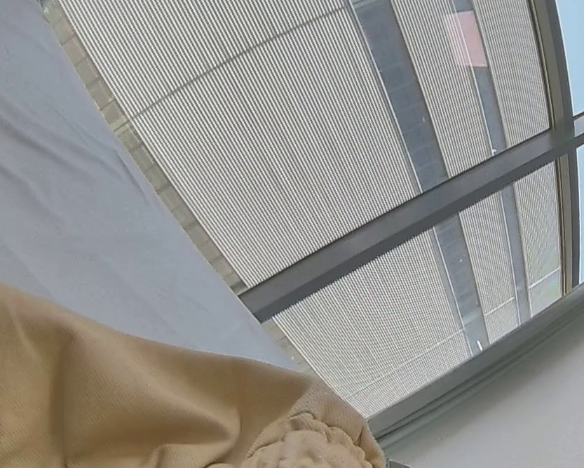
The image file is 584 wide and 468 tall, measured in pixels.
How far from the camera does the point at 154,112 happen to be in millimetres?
1161

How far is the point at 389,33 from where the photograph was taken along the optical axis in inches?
46.85

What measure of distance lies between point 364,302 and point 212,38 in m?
1.148

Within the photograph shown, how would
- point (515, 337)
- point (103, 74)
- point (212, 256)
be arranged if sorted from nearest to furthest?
point (103, 74), point (212, 256), point (515, 337)

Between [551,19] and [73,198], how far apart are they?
1.764m

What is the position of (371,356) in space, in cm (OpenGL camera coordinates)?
(37.6, -59.4, -166.2)

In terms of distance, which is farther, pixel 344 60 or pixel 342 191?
pixel 342 191

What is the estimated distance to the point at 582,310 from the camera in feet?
5.536

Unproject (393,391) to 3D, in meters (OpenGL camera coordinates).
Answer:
(0.531, -0.850, -1.792)

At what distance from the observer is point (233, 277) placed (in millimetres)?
1467

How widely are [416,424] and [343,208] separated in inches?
48.09

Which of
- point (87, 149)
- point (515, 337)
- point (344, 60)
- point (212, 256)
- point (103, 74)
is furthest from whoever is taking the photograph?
point (515, 337)

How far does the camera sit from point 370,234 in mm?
1434

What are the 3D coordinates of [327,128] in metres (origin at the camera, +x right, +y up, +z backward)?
(0.121, 0.383, -1.305)

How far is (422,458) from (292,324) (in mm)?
1041

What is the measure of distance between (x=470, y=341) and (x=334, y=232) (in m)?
1.032

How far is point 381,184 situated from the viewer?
144.4 centimetres

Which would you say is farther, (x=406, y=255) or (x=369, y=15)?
(x=406, y=255)

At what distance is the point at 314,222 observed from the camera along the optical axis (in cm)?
145.5

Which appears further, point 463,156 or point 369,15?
point 463,156

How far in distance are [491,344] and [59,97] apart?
207.1 centimetres

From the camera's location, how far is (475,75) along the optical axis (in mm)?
1306

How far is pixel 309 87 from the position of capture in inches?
48.45
